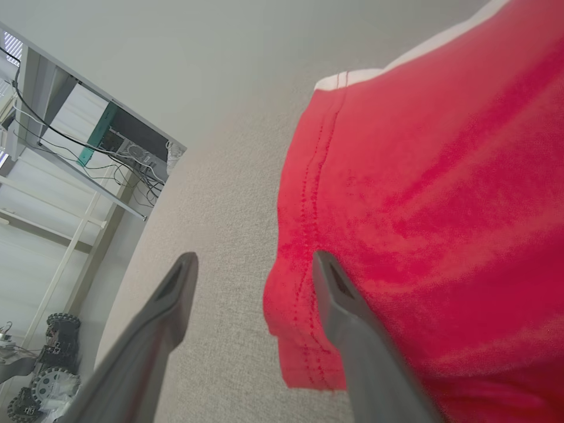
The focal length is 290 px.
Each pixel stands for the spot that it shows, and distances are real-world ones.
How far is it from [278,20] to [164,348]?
2.176 ft

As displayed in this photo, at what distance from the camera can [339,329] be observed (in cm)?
7.8

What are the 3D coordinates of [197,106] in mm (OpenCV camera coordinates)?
(-239, -296, 818)

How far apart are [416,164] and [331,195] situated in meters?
0.03

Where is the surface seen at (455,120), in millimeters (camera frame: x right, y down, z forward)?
(55, -29, 101)

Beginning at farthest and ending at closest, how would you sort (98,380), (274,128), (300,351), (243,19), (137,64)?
(137,64)
(243,19)
(274,128)
(300,351)
(98,380)

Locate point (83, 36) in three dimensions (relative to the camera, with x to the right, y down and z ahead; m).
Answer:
(-0.477, -0.425, 0.671)

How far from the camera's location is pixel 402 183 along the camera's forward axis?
10.3 cm

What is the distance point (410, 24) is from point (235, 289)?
0.24 meters

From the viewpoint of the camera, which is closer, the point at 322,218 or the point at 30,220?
the point at 322,218

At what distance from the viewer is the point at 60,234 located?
175.5 centimetres

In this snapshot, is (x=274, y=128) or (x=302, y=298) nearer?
(x=302, y=298)

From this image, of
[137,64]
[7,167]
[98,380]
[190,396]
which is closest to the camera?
[98,380]

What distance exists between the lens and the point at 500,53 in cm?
10.3

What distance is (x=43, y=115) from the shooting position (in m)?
1.21

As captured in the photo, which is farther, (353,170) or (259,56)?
(259,56)

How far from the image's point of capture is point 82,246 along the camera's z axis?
180.1 cm

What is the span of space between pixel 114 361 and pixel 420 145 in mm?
111

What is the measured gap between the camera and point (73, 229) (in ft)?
5.92

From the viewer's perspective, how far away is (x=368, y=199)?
108 millimetres

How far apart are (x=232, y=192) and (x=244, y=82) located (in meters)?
0.52

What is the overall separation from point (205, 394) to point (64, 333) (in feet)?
5.42

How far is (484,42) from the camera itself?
0.363 feet
